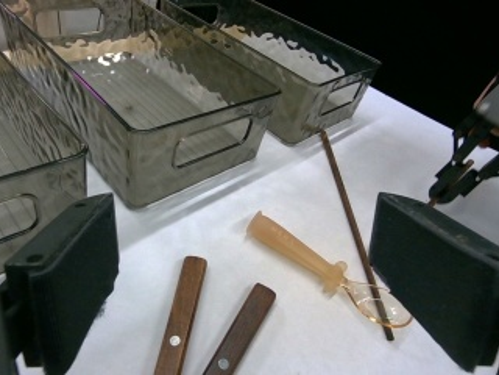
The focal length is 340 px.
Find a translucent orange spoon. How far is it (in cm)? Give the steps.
Pixel: (265, 230)
Edges: (250, 224), (407, 323)
Size in the image = √((407 − 250)² + (323 − 224)²) = 186 px
Physical size ≈ 13.3 cm
Depth = focal length × physical size / size in the image = 340 × 13.3 / 186 = 24.3 cm
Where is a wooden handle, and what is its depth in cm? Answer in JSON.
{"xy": [192, 277], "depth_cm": 22.3}
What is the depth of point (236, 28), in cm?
55.6
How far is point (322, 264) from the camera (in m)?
0.25
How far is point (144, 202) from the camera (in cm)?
26.5
